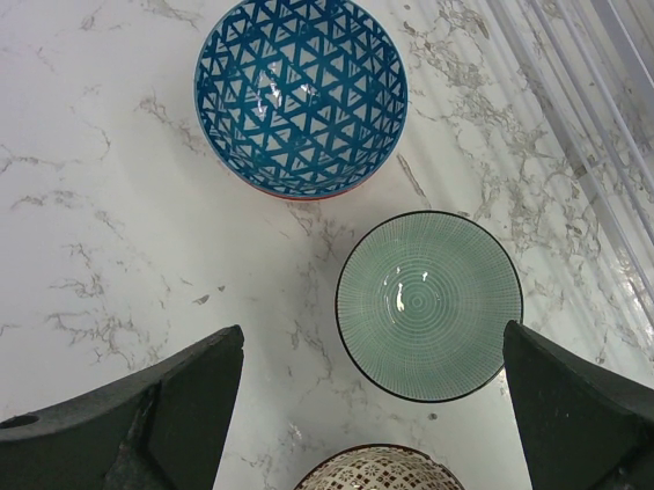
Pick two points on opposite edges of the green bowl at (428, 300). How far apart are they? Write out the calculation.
Physical span ≈ 11.1 cm
Edge pixels: (392, 393), (462, 218)
Apparent span = √((462 − 392)² + (393 − 218)²) = 188 px
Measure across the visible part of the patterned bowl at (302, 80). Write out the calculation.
Physical span ≈ 11.7 cm
Edge pixels: (196, 99), (406, 99)
Apparent span = 406 − 196 = 210 px
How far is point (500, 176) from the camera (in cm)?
34.2
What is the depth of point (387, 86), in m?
0.27
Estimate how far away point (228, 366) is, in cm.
13.5
